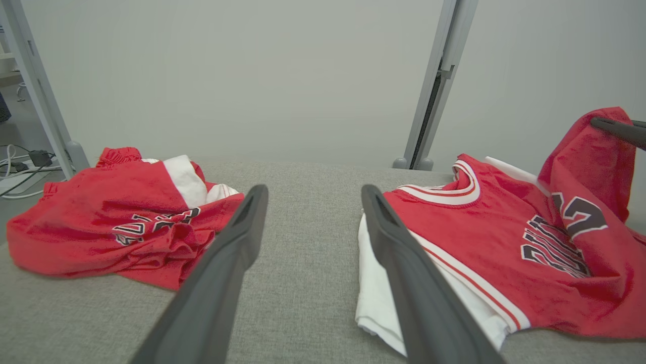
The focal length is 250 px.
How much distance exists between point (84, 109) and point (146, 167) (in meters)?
0.749

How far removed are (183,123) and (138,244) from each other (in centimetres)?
62.7

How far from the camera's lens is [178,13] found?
57.6cm

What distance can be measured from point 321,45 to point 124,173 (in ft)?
1.802

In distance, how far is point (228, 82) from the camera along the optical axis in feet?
2.153

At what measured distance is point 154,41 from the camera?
23.86 inches

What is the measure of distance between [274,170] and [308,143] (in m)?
0.368

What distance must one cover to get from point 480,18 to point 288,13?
1.507ft

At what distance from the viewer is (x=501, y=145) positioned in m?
0.734

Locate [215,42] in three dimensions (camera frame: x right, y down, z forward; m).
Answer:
(-0.274, -0.377, 0.608)

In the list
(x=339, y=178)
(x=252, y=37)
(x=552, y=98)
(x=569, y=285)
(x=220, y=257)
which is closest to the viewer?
(x=220, y=257)

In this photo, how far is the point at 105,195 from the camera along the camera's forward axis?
20.3 centimetres

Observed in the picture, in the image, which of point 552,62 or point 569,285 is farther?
point 552,62

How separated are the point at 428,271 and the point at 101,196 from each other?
0.840ft

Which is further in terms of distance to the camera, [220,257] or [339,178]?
[339,178]

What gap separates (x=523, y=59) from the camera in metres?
0.614

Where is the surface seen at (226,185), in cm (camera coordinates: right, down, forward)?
(-13.4, -1.0, 33.7)

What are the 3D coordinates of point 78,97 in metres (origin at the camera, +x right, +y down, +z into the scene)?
(-0.714, -0.277, 0.680)

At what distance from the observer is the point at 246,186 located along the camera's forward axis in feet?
1.099

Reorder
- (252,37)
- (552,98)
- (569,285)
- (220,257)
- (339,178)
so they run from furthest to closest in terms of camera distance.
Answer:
(552,98) → (252,37) → (339,178) → (569,285) → (220,257)

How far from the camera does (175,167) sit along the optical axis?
233mm

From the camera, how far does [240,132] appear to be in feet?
2.382
